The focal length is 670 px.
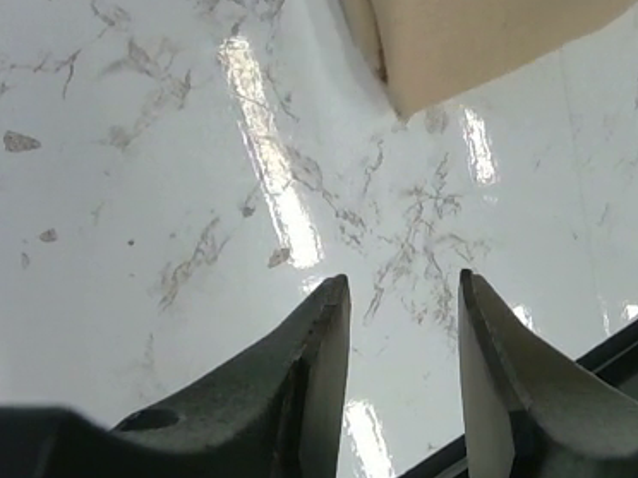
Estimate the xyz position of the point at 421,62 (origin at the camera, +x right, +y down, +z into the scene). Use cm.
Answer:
(4.1, -7.0, 26.2)

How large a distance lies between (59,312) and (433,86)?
0.166m

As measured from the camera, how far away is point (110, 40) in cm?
23.8

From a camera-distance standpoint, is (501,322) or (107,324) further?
(107,324)

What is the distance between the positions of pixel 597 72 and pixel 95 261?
0.839 feet

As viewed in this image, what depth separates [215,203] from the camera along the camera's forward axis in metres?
0.269

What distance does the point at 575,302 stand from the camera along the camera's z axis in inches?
14.51

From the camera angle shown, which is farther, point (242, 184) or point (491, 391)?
point (242, 184)

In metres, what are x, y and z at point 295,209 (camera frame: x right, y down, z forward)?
(-0.009, -0.012, 0.283)

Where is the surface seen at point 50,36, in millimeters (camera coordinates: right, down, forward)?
(-88, -67, 231)

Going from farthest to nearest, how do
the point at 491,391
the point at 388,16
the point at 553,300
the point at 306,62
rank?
the point at 553,300, the point at 306,62, the point at 388,16, the point at 491,391

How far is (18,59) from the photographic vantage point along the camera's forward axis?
229mm

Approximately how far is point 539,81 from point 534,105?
0.039ft

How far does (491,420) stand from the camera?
92mm

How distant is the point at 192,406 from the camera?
80mm

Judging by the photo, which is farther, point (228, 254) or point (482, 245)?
point (482, 245)

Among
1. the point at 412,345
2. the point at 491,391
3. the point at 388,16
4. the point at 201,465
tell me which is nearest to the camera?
the point at 201,465

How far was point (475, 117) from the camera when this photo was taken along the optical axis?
12.12 inches

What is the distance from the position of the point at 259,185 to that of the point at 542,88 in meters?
0.151

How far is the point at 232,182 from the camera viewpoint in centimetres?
27.0

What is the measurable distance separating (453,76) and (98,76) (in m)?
0.135

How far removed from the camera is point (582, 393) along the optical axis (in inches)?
3.21

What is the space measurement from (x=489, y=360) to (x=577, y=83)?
10.81 inches
